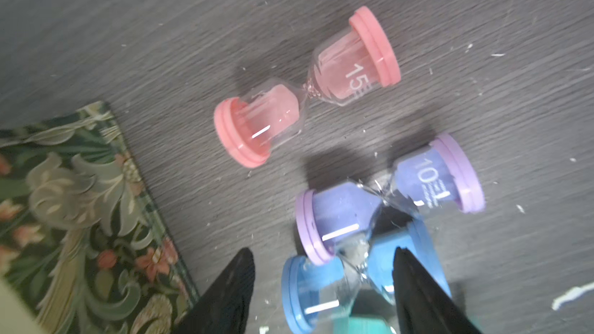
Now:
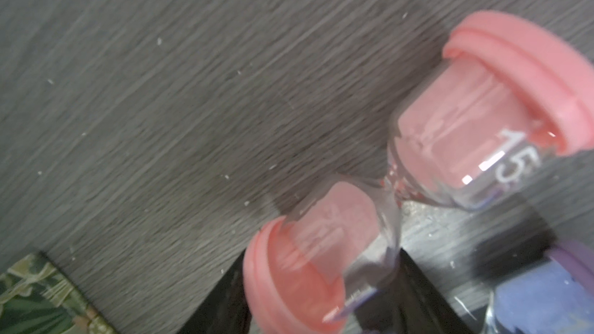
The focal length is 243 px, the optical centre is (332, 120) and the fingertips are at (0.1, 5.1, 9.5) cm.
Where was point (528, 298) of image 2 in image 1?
[410, 167]
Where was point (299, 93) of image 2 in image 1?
[299, 21]
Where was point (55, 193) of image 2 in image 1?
[129, 61]
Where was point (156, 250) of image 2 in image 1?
[185, 114]
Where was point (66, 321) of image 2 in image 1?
[110, 156]
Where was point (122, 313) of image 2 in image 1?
[149, 160]
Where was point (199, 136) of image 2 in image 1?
[233, 38]
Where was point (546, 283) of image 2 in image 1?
[423, 159]
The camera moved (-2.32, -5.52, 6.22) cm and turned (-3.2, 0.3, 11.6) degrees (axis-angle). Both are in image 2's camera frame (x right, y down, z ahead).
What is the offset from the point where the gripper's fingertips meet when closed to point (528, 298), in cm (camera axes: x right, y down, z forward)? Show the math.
In image 1: (410, 167)
Lens distortion: small
Without the rotation = (410, 167) rotated by (3.2, -0.3, -11.6) degrees = (414, 137)
Disparity in y = 137 − 298 = -161 px
Pixels from centre = 137 − 120 = 17 px
Depth = (focal length × move down − pixels from centre × move ahead) / disparity = (243 × (-5.52) − 17 × 6.22) / (-161) = (-1341.36 − 105.74) / (-161) = -1447.1 / (-161) = 9.0 cm
Right of the camera ≈ 7.3 cm
Down from the camera ≈ 6.2 cm
From the fingertips = (right, down, depth) − fingertips = (7.3, 6.2, 9.0) − (0.1, 5.1, 9.5) = (7.2, 1.1, -0.5) cm
Between the fingers? no
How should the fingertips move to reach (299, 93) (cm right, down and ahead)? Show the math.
In image 1: (299, 21)
Lens distortion: small, but non-square pixels can throw off triangulation
Estimated depth ≈ 9.9 cm
Right of the camera = (x − centre x) × depth / focal length = (299 − 332) × 9.9 / 243 = -1.3 cm
Down from the camera = (y − centre y) × depth / focal length = (93 − 120) × 9.9 / 243 = -1.1 cm
From the fingertips = (right, down, depth) − fingertips = (-1.3, -1.1, 9.9) − (0.1, 5.1, 9.5) = (-1.4, -6.2, 0.4) cm
Between the fingers? no
